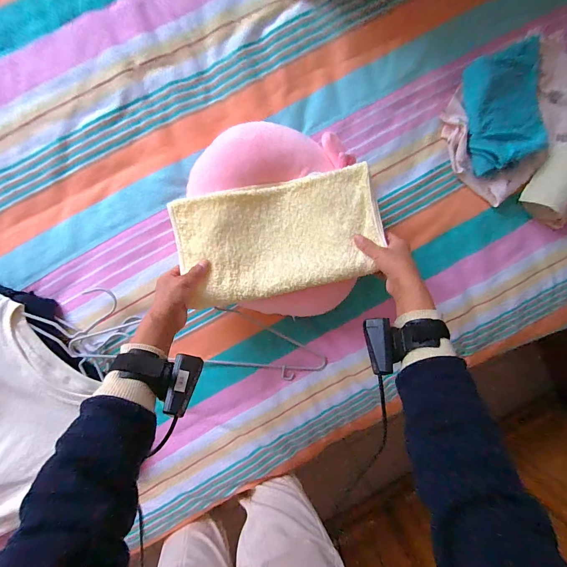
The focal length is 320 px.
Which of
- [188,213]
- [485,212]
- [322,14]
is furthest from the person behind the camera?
[485,212]

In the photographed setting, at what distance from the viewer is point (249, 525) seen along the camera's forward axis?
58.6cm

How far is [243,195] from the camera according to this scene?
48.1 centimetres

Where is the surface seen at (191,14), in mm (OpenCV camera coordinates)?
(-151, -441, 517)

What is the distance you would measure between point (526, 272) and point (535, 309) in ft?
0.26

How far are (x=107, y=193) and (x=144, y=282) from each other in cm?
16.4

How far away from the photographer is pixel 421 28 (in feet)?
1.76

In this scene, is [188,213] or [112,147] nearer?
[188,213]

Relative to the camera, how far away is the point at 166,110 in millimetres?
528

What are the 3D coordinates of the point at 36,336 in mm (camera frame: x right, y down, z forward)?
(-414, 89, 529)

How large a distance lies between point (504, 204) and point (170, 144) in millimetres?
613

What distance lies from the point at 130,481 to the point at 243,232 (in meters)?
0.34

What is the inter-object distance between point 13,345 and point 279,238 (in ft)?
1.55

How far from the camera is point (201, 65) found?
0.53m

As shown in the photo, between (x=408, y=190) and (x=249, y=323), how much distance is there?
1.238 feet

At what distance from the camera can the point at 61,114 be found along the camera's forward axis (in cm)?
51.6

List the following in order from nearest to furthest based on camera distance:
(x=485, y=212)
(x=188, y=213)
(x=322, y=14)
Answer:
(x=188, y=213) → (x=322, y=14) → (x=485, y=212)

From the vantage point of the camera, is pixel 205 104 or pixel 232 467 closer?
pixel 205 104

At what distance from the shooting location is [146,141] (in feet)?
1.77

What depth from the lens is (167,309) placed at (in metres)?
0.41

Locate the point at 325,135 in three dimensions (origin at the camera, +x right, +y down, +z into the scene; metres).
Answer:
(0.068, -0.238, 0.509)

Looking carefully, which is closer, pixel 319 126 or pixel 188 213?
pixel 188 213

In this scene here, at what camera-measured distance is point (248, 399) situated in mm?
604
